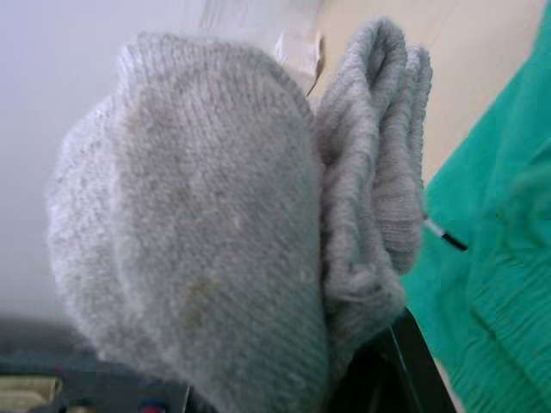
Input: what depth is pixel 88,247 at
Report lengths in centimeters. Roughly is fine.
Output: Approximately 6 cm
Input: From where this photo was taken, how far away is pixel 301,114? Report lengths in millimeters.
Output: Approximately 61 mm
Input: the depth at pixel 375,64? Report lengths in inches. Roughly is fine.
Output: Approximately 3 in
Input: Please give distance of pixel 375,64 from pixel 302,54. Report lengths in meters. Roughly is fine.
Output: Approximately 0.49 m
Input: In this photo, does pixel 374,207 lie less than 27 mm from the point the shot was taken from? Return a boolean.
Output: False
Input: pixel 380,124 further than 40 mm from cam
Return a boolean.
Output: True
